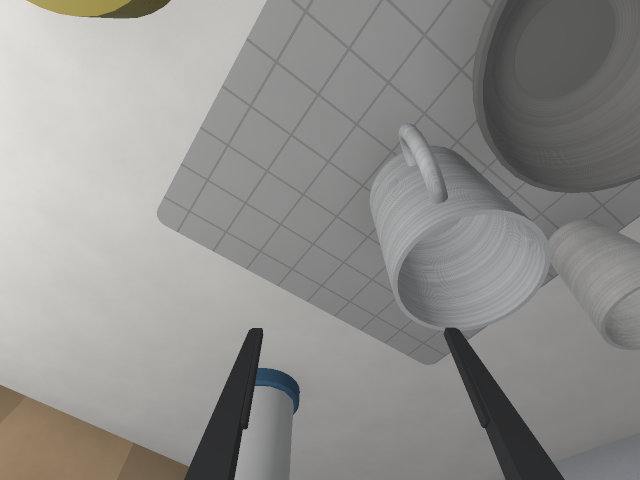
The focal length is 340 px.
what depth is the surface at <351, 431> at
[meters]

0.494 m

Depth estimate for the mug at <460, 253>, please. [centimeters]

27.8 cm

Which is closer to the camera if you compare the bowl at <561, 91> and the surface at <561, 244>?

the bowl at <561, 91>

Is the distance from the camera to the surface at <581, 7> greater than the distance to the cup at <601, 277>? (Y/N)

N

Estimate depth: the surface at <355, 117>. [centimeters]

25.9 cm

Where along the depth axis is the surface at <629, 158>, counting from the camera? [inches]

8.9 in

